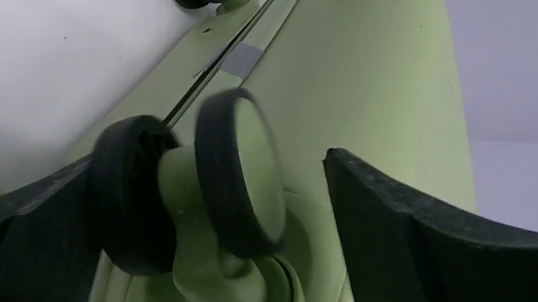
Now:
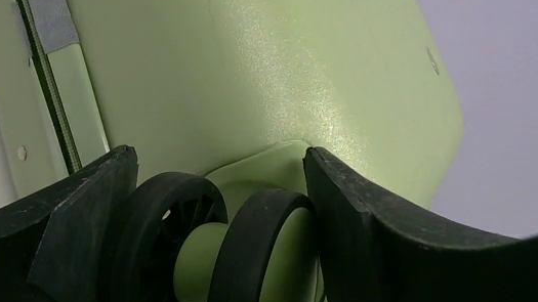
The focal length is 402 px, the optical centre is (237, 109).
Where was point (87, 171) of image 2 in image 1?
on the gripper
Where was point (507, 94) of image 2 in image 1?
out of view
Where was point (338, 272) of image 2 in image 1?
on the gripper
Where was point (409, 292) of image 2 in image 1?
on the gripper
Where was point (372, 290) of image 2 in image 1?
on the gripper
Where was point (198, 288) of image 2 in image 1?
moved
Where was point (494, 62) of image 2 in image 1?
hidden
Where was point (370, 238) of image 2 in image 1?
on the gripper
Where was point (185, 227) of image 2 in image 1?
moved
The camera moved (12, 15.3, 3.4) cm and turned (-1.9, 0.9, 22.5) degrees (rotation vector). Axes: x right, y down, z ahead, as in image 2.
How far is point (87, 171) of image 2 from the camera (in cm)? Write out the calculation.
Match in image 1: it moves with the camera, so can't triangulate
Estimated depth ≈ 11.4 cm
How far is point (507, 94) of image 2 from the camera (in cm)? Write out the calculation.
Match in image 1: out of view, so can't triangulate
Estimated depth ≈ 75.3 cm
